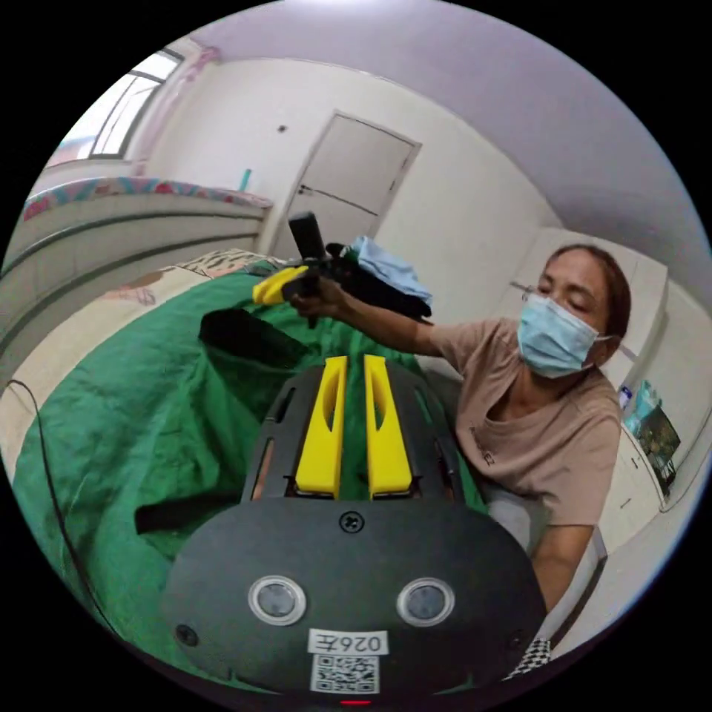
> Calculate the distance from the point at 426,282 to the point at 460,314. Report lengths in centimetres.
66.6 centimetres
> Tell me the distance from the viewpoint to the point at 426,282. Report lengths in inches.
That's 93.1 inches.
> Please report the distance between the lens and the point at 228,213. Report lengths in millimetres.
Roughly 1293 millimetres.
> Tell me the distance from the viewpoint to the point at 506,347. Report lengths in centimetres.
36.9 centimetres.
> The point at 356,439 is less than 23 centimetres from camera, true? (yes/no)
No
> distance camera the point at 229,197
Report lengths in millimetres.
That's 1179 millimetres.
